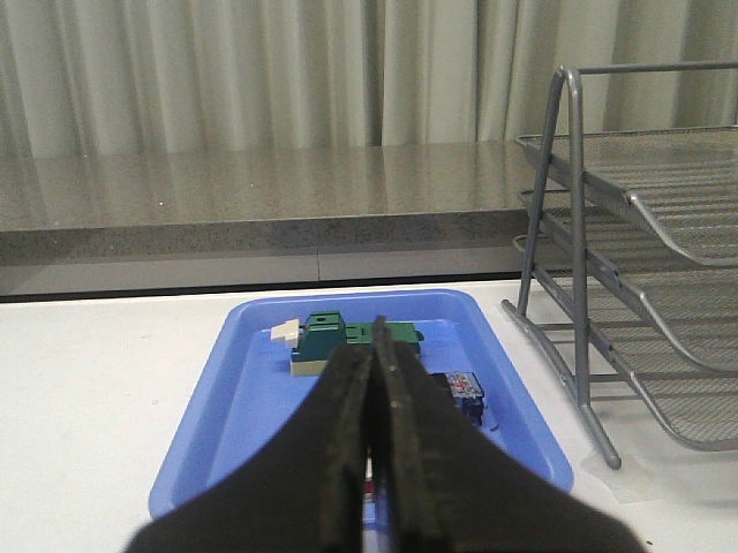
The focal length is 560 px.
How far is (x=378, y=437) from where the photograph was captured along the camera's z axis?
0.328 ft

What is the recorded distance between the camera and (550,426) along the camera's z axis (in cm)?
44.8

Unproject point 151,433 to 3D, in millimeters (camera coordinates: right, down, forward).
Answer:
(-176, 147, 458)

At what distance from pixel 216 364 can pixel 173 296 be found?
0.253 meters

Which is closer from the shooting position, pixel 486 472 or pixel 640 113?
pixel 486 472

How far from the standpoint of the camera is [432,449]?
7.4 cm

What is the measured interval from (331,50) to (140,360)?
0.771 m

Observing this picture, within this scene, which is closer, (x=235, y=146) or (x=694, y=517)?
(x=694, y=517)

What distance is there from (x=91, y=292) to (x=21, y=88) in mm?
641

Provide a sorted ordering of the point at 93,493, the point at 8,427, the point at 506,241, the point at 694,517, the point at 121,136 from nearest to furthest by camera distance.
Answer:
the point at 694,517 → the point at 93,493 → the point at 8,427 → the point at 506,241 → the point at 121,136

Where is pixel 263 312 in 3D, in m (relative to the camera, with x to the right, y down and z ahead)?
(-0.115, 0.067, 0.611)

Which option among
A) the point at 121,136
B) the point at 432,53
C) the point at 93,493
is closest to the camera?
the point at 93,493

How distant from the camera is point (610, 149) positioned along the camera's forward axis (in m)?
0.628

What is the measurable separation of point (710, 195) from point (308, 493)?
52.3 cm

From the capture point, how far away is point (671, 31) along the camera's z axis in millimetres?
1090

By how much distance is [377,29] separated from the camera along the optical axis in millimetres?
1116

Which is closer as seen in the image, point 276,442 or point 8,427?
point 276,442

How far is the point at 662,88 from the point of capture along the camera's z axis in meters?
1.140

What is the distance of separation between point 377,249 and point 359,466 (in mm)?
633

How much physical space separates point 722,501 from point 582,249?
187 millimetres

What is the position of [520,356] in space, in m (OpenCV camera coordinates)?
(0.146, 0.103, 0.551)

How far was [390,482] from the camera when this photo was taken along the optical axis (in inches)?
3.18

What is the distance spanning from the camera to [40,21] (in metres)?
1.115
